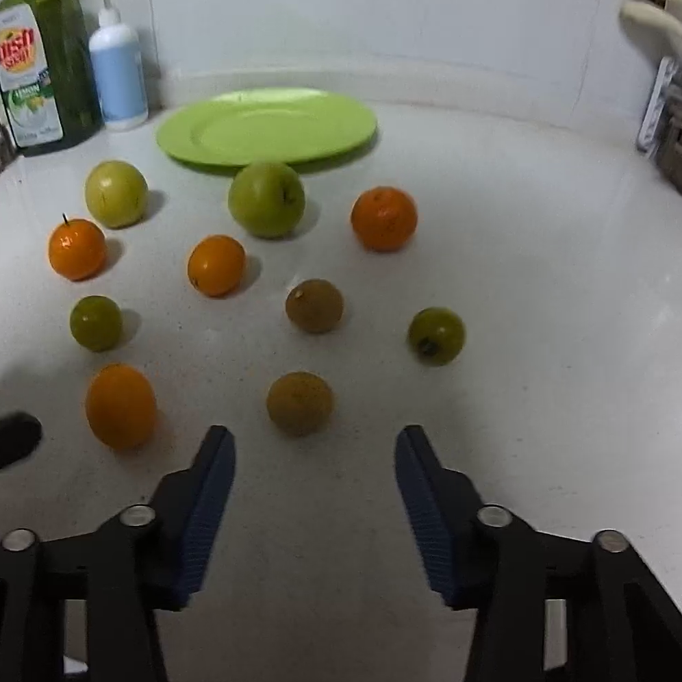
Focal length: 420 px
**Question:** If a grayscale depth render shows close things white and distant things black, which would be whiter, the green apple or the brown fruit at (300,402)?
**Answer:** the brown fruit

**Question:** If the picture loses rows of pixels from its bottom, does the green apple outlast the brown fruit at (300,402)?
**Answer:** yes

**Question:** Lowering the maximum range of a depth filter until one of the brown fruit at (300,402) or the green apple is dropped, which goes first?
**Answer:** the green apple

